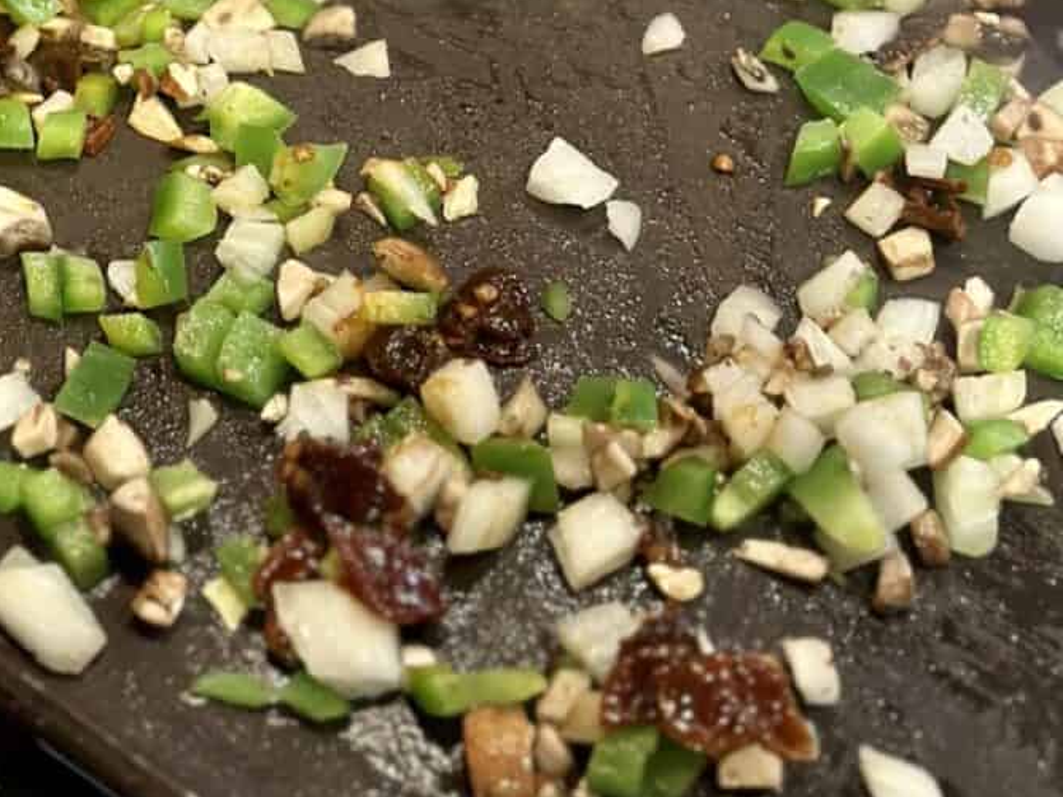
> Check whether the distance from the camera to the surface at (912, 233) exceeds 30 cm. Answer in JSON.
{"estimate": true}
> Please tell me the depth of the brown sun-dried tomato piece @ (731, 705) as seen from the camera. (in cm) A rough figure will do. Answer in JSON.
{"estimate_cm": 43}
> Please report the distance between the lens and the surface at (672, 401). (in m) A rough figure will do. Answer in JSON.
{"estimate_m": 0.46}
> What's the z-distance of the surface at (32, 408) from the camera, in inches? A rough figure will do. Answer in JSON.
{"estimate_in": 18}
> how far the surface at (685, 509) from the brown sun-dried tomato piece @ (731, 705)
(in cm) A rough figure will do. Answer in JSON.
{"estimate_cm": 3}
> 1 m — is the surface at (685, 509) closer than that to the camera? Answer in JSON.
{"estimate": true}
